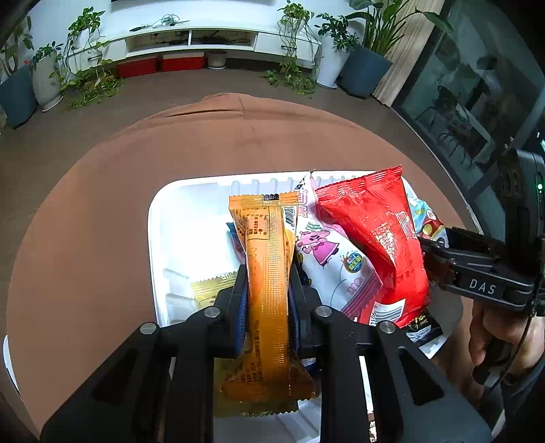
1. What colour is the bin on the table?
The bin on the table is white.
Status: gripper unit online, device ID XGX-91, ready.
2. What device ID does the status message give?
XGX-91
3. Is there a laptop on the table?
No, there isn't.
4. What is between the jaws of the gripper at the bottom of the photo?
A shiny orange packet
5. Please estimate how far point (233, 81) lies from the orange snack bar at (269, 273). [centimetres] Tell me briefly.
Approximately 154.1 cm.
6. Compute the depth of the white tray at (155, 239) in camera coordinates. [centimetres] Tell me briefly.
About 11.1 cm from the camera.
